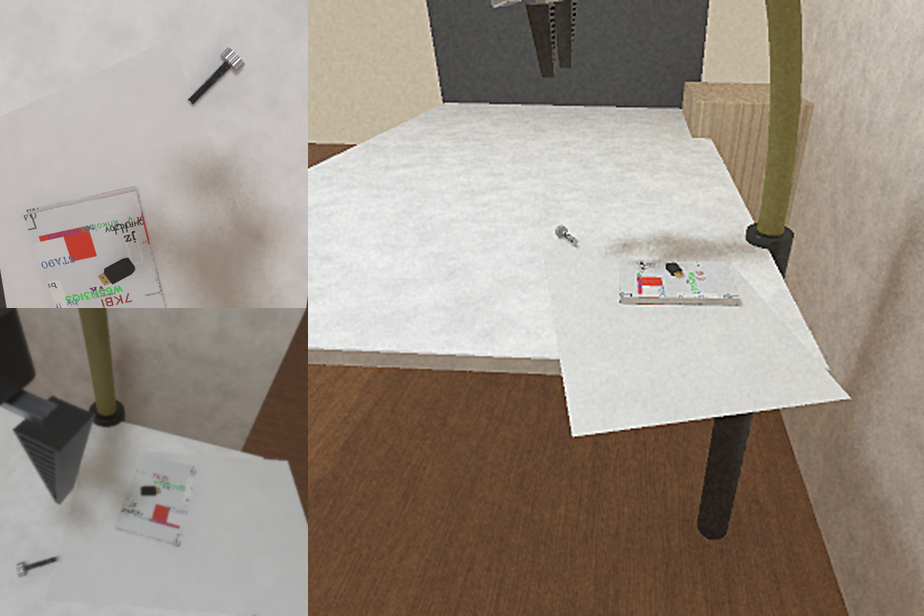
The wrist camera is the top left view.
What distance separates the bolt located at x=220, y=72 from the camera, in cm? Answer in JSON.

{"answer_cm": 36.3}

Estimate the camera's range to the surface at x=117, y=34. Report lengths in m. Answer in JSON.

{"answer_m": 0.362}

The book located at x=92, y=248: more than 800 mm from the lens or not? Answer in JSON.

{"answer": false}

